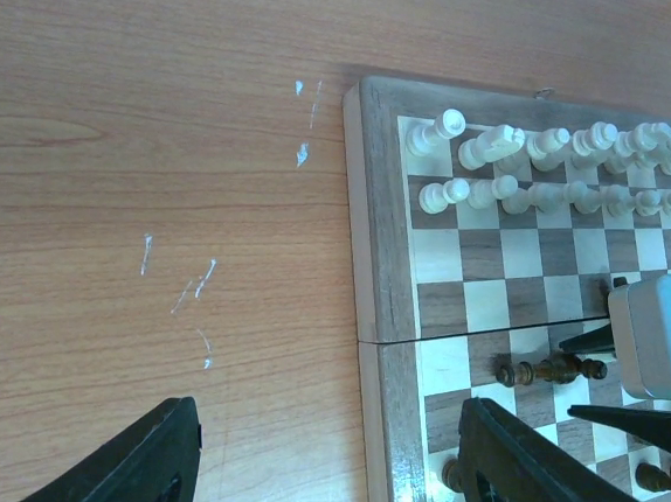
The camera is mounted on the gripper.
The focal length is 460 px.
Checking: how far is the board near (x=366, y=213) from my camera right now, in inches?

9.5 inches

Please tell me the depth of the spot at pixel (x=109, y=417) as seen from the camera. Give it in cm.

19.9 centimeters

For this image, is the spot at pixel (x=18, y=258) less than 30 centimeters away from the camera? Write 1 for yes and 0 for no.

1

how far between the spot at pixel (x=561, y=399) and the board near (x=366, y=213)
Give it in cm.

16.7 centimeters

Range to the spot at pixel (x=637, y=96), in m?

0.381 meters

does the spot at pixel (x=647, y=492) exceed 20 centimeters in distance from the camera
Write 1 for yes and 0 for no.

1

